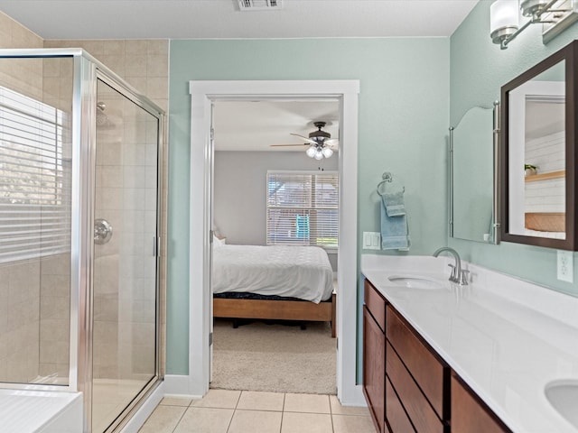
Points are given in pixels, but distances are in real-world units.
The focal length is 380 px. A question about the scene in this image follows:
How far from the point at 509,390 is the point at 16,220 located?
221cm

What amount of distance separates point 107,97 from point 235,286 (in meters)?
2.55

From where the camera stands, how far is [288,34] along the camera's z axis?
8.44 feet

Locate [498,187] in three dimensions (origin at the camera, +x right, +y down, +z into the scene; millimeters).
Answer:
(1032, -144, 1870)

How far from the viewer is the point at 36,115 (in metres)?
1.92

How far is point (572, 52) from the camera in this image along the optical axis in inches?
52.8

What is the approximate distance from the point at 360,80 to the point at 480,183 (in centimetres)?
107

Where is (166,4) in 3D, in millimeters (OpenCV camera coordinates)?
(-716, -1240, 2227)

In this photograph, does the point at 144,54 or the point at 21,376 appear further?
the point at 144,54

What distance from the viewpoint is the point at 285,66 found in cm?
263

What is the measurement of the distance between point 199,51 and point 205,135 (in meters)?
0.59

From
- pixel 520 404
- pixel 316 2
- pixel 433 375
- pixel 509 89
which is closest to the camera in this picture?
pixel 520 404

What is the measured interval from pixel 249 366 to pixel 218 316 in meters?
1.04

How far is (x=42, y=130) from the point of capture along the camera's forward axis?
1869 millimetres

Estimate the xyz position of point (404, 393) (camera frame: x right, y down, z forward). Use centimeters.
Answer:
(48, 73, 157)

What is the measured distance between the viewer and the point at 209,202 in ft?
8.84

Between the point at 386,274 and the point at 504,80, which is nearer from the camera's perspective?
the point at 504,80

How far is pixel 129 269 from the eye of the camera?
2.31 m

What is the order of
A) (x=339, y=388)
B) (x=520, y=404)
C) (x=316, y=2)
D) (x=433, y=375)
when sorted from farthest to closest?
(x=339, y=388) > (x=316, y=2) > (x=433, y=375) > (x=520, y=404)

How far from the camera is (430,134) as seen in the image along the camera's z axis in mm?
2582

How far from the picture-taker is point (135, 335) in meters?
2.36

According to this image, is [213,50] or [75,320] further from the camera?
[213,50]

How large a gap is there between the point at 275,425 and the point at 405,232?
1452 mm
